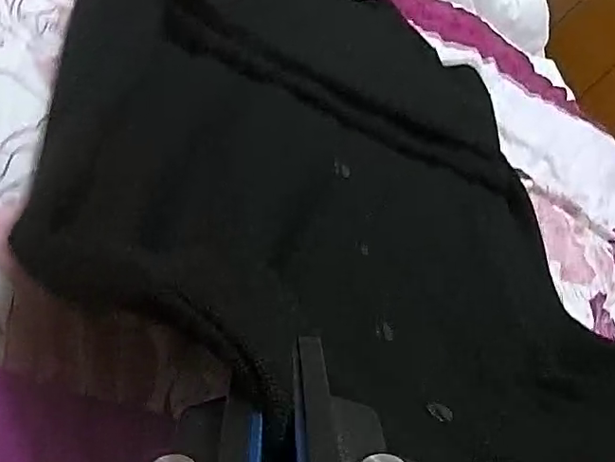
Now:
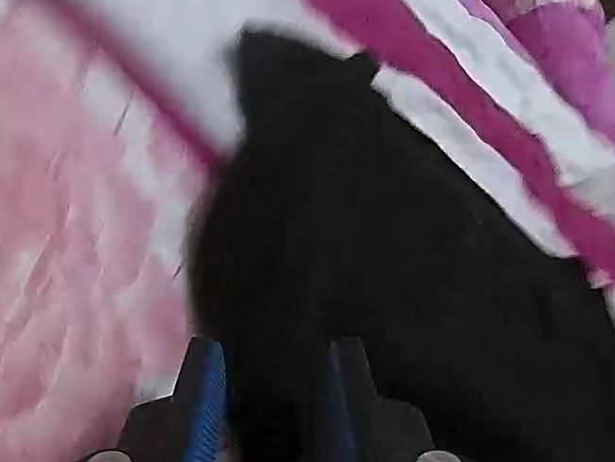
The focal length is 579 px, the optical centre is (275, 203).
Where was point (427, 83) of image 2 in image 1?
out of view
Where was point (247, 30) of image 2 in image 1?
out of view
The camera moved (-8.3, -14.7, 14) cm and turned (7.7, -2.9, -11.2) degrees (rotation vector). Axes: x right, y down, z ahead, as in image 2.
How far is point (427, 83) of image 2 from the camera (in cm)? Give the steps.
Same point in image 1: out of view, so can't triangulate
Depth by eye ≈ 45.7 cm
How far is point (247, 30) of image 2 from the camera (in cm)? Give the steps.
Same point in image 1: out of view, so can't triangulate
Depth by eye ≈ 28.2 cm
